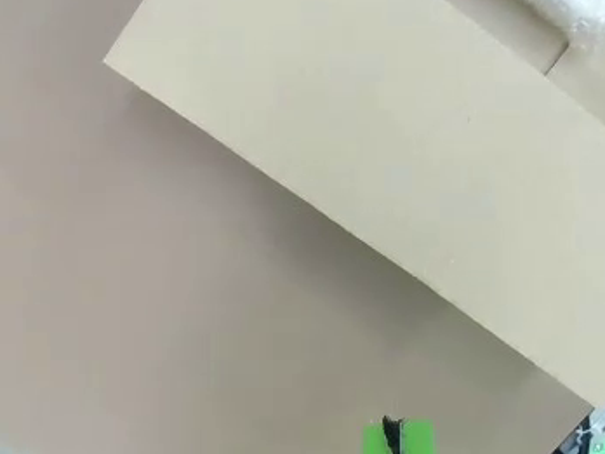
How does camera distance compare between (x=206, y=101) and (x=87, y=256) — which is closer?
(x=206, y=101)

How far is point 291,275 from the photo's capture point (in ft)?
1.462

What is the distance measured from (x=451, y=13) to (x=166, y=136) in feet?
0.721

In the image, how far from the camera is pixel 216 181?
17.31 inches

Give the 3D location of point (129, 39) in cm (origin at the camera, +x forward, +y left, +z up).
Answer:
(30.8, 9.0, 9.7)

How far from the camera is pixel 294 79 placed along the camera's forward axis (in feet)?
1.012

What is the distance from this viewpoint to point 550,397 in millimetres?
444

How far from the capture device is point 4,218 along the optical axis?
0.458 meters

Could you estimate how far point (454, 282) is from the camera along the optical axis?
31.0 centimetres

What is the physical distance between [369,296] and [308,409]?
100 millimetres

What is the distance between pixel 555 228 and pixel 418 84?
0.341 ft

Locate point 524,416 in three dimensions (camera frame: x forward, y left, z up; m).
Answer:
(0.448, -0.170, -0.145)

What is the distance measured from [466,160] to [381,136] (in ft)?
0.148

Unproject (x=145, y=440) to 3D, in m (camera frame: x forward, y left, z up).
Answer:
(0.479, 0.130, -0.170)

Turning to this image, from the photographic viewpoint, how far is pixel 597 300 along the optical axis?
12.36 inches

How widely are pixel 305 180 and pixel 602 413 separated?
1.556ft

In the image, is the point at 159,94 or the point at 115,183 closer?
the point at 159,94

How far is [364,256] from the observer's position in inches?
17.28

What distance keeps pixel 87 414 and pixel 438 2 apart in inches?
15.84

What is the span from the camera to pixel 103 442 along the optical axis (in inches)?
19.04

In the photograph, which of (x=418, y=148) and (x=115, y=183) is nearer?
(x=418, y=148)
